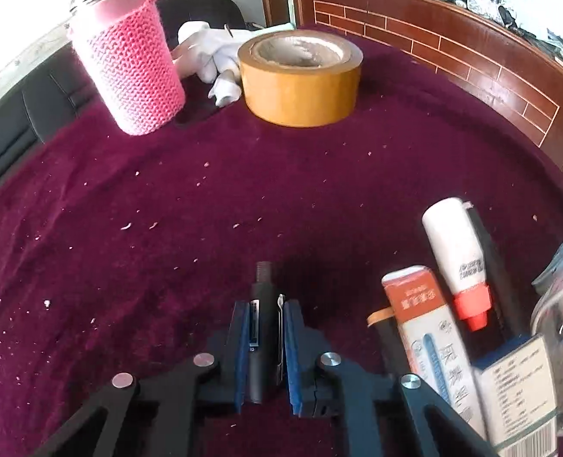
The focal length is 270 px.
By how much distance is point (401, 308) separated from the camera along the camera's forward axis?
0.104m

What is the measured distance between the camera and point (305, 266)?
13.7cm

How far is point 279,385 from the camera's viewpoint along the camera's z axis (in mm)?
103

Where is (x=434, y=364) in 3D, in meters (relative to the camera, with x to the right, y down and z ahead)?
(0.067, 0.057, 0.088)

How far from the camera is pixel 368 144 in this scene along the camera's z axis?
18.6cm

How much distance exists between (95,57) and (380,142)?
239 mm

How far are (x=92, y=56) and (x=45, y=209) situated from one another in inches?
5.97

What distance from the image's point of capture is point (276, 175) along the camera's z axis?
0.174m

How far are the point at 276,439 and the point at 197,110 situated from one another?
0.261 meters

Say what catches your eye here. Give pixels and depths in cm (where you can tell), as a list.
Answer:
- white barcoded box (521,399)
- orange-and-white box (422,330): 9.7 cm
- pink knitted sleeve (133,59): 15.9 cm
- white glue bottle (457,261): 11.2 cm
- black pen (262,279): 12.9 cm

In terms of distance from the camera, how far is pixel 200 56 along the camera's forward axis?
9.10 inches

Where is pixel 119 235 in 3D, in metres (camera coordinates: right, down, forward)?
(-0.110, 0.004, 0.157)

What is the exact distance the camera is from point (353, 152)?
0.182m

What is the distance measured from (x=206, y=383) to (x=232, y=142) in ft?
0.569

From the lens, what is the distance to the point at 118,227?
16.1cm

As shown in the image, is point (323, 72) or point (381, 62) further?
point (381, 62)

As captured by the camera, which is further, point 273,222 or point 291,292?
point 273,222

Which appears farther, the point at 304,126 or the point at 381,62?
the point at 381,62
